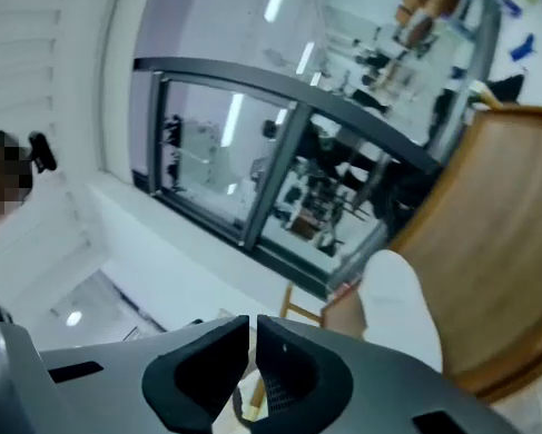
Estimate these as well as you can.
The 3D distance between point (306, 257) and point (131, 165) comes to one hundred fifty centimetres.
The 3D distance between point (184, 173) and point (364, 244) comes to one hundred twenty-two centimetres.
The 3D distance between point (273, 157) and point (116, 328) comes to six hundred sixty-one centimetres.
The distance from the camera to point (333, 294) exceeds that to point (273, 157) by twenty-seven centimetres.
